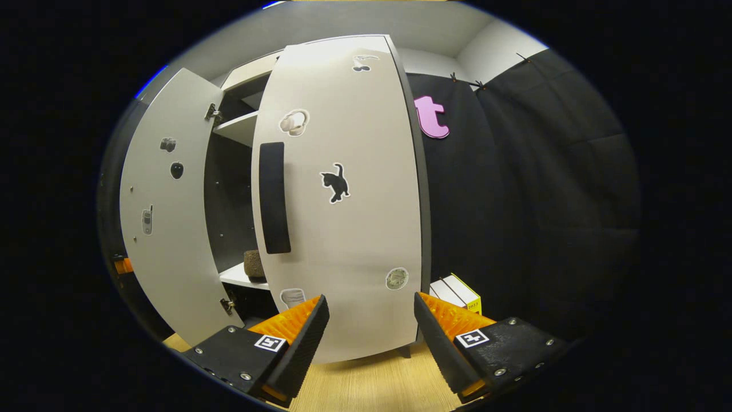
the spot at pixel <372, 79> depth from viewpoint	290 mm
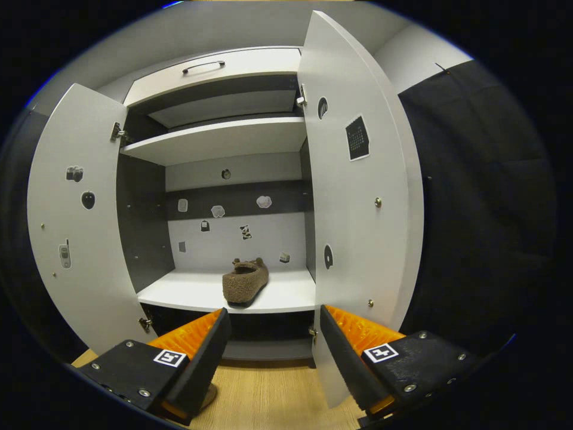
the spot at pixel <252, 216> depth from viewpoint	646 mm
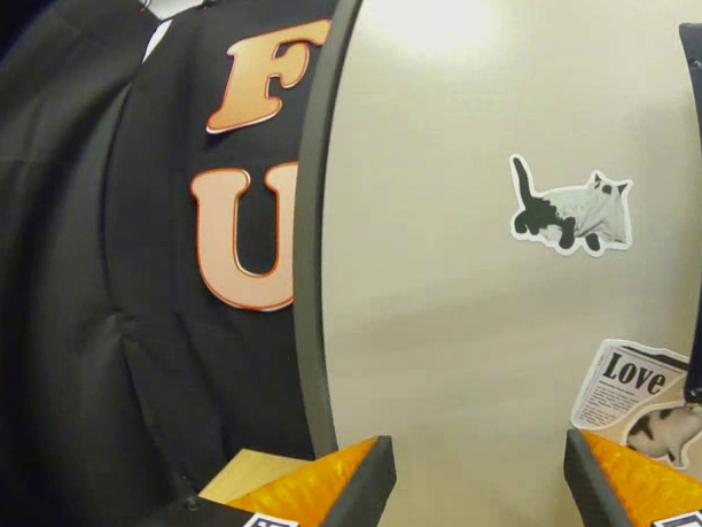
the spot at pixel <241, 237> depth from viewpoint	758 mm
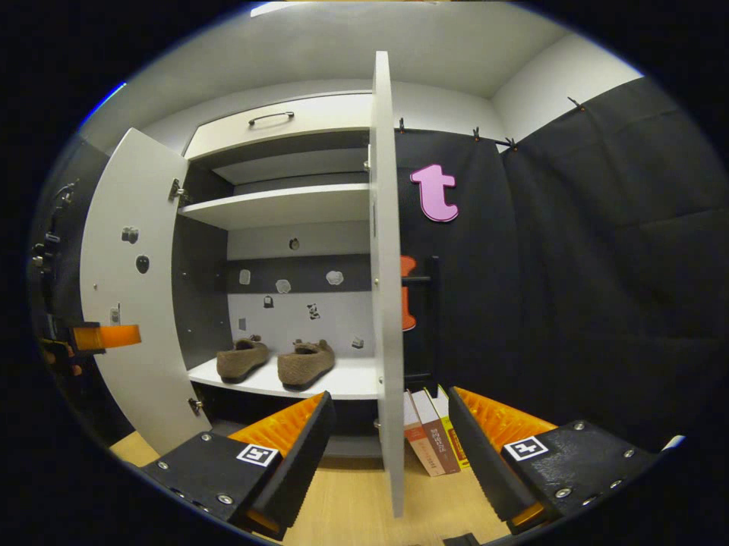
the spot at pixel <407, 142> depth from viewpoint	975 mm
